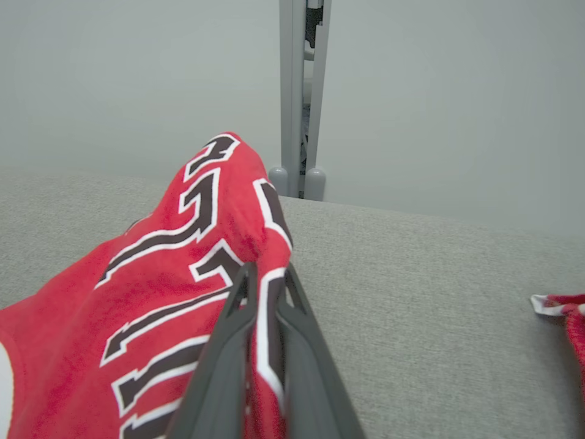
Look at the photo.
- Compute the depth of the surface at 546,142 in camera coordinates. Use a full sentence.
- The z-distance from the camera to the surface at 546,142 is 18.7 inches.
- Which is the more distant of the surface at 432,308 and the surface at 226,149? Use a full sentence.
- Comparing the surface at 432,308 with the surface at 226,149, the object at greater depth is the surface at 432,308.
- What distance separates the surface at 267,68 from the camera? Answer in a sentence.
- The camera's distance to the surface at 267,68 comes out to 18.4 inches.
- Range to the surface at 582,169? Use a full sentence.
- The camera sees the surface at 582,169 at a depth of 19.2 inches.
